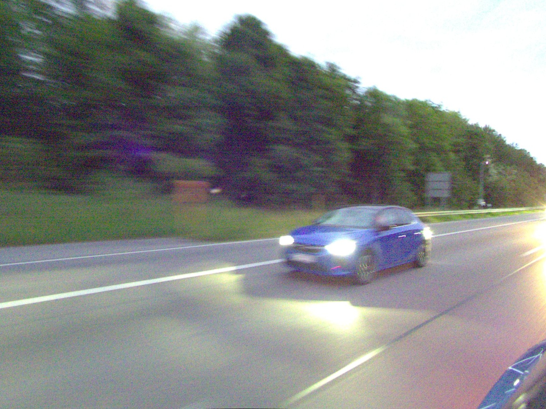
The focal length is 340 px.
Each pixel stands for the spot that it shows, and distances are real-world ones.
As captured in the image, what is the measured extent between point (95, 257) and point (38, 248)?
2.61 m

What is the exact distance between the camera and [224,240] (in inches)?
503

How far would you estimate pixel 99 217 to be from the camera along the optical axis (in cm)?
1284

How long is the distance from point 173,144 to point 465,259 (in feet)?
60.8

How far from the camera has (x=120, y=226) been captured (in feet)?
42.2

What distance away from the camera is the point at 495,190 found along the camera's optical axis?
238 feet

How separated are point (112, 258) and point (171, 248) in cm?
217

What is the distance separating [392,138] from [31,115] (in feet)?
108

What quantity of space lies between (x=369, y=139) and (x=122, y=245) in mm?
32318

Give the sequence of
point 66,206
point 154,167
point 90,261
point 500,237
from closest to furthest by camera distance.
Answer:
point 90,261
point 66,206
point 500,237
point 154,167

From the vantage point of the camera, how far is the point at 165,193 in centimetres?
1976

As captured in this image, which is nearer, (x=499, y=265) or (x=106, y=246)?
(x=499, y=265)

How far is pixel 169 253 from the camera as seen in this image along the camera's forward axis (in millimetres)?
9436

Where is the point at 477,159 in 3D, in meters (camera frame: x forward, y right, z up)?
(70.58, 40.43, 8.58)

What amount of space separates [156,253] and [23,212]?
6603mm

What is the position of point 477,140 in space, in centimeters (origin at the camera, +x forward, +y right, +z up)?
(7096, 4073, 1233)

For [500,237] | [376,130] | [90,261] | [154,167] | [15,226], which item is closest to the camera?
[90,261]

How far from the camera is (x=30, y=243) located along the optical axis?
33.8 feet

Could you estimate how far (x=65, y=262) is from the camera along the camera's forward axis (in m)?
7.70

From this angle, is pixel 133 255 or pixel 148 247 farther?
pixel 148 247

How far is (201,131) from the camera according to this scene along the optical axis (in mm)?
21799

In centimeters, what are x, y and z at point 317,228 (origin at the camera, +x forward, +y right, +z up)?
(704, 89, -48)

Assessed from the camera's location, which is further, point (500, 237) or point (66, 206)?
point (500, 237)
